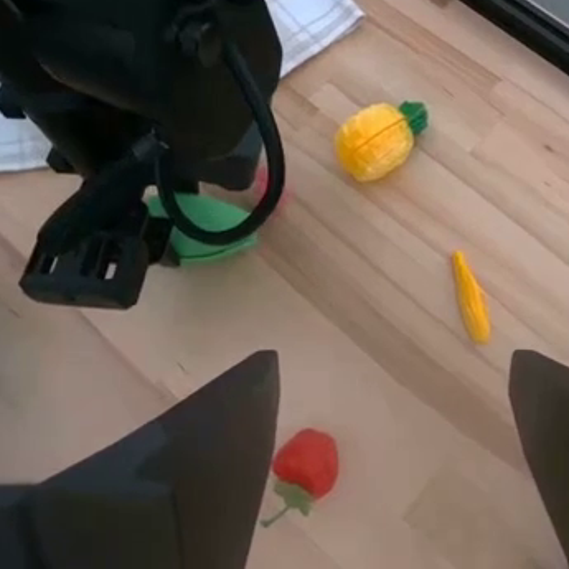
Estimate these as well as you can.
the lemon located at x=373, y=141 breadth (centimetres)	4.7
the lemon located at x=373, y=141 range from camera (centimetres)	36.6
